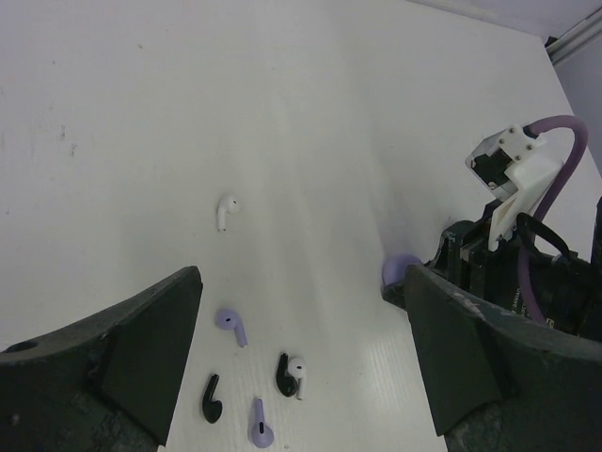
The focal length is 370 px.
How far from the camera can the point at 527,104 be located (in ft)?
1.945

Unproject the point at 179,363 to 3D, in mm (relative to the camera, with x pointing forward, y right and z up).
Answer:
(123, -43, -46)

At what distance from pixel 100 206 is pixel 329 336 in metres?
0.215

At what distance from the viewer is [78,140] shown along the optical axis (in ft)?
0.939

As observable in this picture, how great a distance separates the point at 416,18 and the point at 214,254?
0.466 meters

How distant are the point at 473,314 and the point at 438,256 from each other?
0.201 m

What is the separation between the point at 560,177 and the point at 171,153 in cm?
29.6

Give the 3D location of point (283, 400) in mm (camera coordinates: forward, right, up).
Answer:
(290, -18, -139)

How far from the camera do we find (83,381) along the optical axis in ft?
0.229

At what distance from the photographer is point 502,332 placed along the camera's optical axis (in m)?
0.082

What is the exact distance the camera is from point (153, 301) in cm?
10.4

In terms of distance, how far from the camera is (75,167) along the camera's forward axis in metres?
0.280

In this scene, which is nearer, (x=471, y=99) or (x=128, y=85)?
(x=128, y=85)

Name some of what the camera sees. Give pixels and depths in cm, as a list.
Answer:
- white earbud (226, 211): 31.8 cm
- black earbud (208, 400): 26.4 cm

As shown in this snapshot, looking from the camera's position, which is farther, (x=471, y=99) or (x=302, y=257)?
(x=471, y=99)

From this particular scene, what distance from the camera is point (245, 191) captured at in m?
0.333

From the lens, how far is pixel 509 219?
0.251 m

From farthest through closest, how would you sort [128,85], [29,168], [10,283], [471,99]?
1. [471,99]
2. [128,85]
3. [29,168]
4. [10,283]
